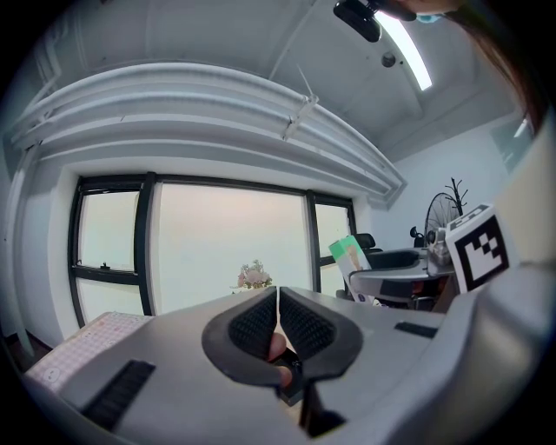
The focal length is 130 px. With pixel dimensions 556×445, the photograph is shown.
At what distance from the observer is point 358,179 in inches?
68.05

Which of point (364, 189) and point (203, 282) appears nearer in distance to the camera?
point (203, 282)

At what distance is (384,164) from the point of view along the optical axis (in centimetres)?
131.7

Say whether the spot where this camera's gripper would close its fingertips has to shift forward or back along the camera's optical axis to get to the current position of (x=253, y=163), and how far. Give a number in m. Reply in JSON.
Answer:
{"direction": "forward", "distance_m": 0.918}

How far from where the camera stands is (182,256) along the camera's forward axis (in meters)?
0.968

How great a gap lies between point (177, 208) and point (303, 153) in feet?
4.309

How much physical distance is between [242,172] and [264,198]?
384 millimetres

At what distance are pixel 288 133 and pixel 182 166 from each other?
89.6 cm

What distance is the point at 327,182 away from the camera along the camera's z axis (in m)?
1.395

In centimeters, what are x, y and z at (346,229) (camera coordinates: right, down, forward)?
(105.5, 11.9, 188.0)

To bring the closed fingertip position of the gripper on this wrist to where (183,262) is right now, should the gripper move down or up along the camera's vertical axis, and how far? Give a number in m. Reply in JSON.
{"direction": "down", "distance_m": 0.291}

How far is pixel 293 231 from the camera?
148.0cm

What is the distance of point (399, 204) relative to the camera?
6.589 ft

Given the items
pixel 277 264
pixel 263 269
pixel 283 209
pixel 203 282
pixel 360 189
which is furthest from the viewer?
pixel 360 189

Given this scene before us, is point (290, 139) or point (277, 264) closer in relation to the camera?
point (290, 139)

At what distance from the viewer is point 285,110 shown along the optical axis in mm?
759

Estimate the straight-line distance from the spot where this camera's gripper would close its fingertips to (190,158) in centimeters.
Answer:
108.1

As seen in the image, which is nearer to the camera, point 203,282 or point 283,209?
point 203,282

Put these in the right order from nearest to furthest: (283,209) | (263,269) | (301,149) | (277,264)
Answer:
(263,269), (301,149), (277,264), (283,209)

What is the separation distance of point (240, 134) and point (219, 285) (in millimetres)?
1318

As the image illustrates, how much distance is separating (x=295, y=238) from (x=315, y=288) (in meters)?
0.639

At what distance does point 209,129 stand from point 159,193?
2.362 feet

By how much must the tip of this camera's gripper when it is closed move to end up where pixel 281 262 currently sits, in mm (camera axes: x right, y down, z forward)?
(30, 369, 1242)

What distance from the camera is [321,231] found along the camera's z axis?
1627mm

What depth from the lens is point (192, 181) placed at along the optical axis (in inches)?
41.44

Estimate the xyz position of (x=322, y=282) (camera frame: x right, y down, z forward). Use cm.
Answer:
(56.0, 75.3, 149.2)

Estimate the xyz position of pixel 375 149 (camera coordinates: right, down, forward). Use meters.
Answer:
(1.044, -0.769, 1.099)
